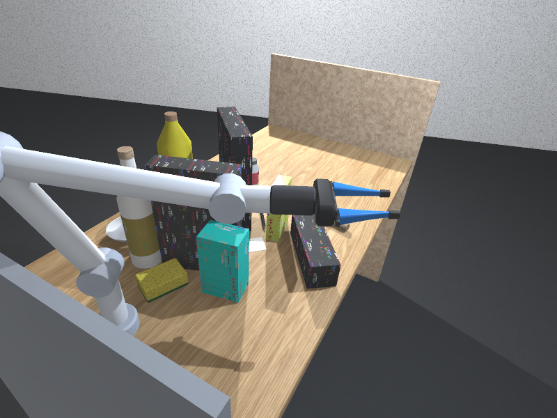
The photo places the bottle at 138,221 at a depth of 766 mm.
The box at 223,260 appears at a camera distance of 713 mm.
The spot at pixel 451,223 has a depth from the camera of 2336 mm.
